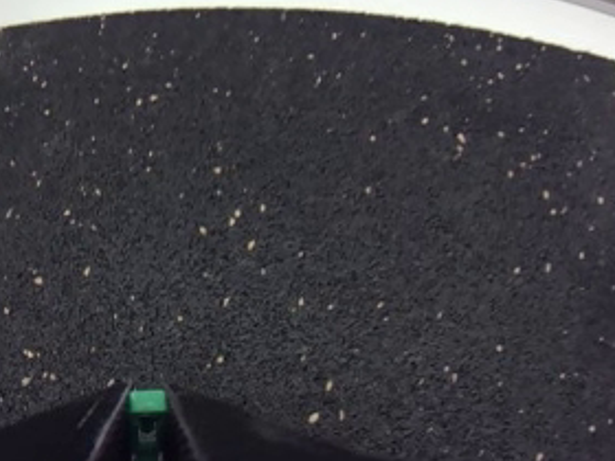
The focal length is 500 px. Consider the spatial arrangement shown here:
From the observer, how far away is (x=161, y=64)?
363 millimetres

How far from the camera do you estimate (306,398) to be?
0.272 metres

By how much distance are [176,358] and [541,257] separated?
0.242m

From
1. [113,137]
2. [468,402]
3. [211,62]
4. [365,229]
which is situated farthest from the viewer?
[211,62]

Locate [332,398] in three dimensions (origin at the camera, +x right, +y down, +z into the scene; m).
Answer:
(0.018, 0.093, 0.272)

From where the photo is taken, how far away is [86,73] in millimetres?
364

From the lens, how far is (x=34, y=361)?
275mm

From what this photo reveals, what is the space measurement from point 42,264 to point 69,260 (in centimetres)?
2.0

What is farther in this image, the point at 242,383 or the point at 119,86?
the point at 119,86

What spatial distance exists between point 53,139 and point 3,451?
0.345m

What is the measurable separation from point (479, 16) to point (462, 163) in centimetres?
16.7

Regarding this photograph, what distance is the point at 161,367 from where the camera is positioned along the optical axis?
0.277m

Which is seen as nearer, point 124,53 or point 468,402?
point 468,402

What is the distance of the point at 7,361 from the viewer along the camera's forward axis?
0.274 meters

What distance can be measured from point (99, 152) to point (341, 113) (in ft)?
0.572

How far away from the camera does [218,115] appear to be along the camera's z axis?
1.129 feet

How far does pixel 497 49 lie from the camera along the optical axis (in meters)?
0.370

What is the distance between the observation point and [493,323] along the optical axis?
0.290 metres

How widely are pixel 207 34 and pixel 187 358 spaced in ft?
0.826

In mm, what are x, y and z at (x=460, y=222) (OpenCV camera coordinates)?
(100, -6, 313)

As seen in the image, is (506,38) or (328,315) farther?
(506,38)

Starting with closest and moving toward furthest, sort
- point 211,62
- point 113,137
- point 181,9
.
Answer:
point 113,137, point 211,62, point 181,9

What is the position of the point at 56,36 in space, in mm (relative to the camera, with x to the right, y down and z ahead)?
(-213, -181, 383)
